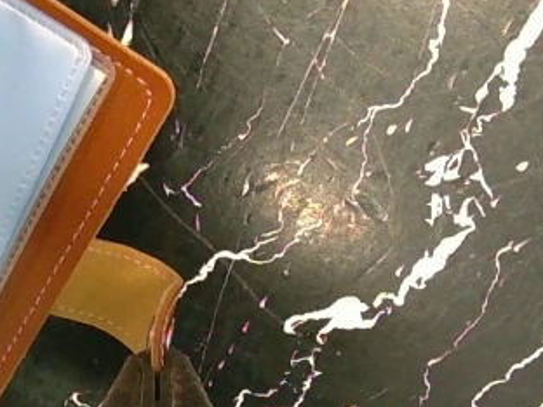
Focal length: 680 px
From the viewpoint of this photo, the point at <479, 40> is 154 millimetres away.
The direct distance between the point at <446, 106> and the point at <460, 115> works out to 4 millimetres.
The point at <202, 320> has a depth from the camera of 168 millimetres.
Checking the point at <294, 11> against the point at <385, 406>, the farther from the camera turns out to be the point at <385, 406>.
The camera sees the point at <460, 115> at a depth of 159 millimetres.
